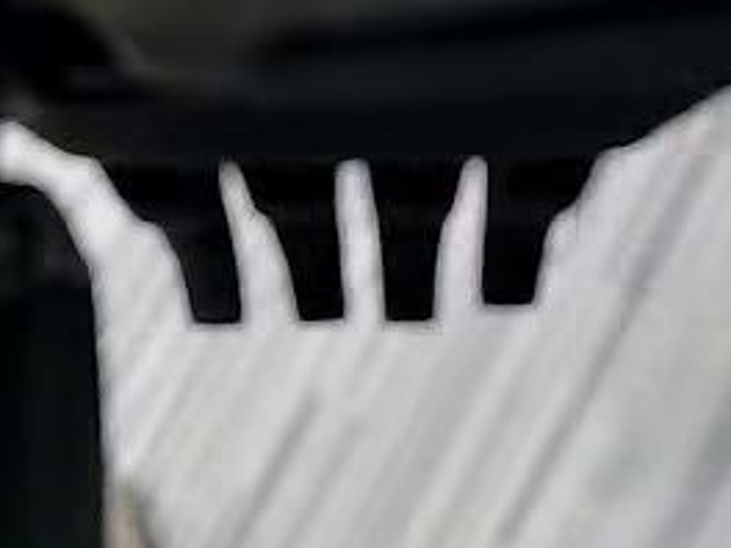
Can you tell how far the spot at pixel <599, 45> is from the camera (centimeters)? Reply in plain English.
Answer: Somewhere near 6.5 centimeters.
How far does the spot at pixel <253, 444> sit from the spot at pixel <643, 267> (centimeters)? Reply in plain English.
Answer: My estimate is 49.7 centimeters.
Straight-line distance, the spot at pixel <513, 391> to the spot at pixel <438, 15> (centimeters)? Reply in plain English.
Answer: 78.2 centimeters
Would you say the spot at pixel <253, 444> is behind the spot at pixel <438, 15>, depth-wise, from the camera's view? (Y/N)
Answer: Y.
